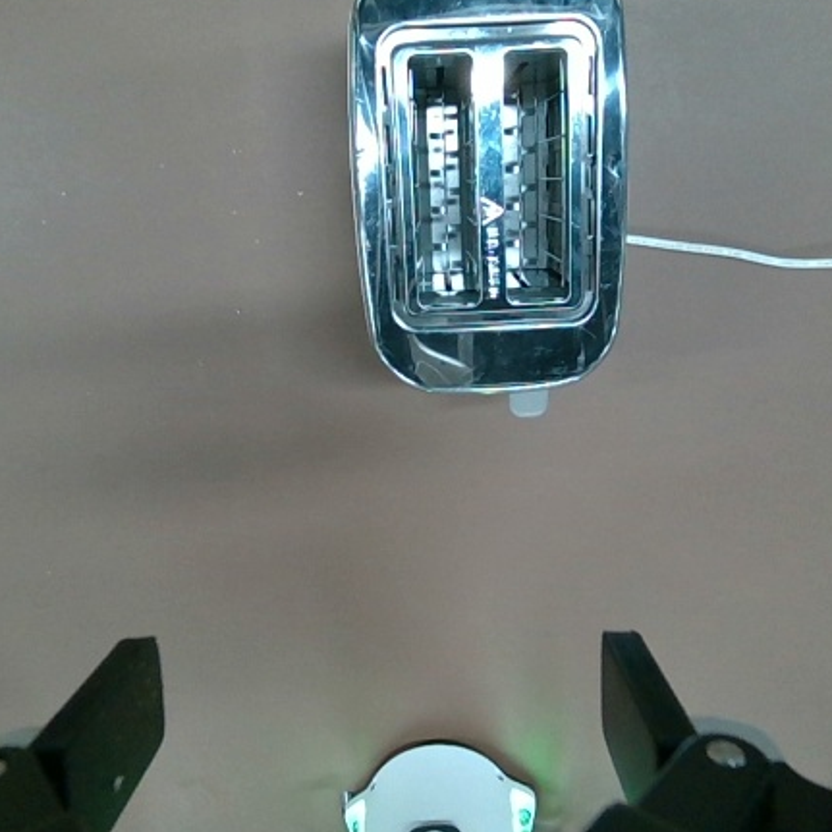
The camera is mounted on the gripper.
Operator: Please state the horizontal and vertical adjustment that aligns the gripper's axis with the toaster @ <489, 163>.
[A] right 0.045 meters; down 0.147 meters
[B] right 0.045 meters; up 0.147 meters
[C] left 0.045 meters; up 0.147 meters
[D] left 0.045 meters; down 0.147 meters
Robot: B
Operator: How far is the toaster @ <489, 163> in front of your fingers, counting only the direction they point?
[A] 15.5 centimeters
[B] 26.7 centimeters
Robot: B
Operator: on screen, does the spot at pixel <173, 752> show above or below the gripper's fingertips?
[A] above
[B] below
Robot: B
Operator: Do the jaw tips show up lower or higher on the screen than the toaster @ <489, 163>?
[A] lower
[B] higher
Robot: A
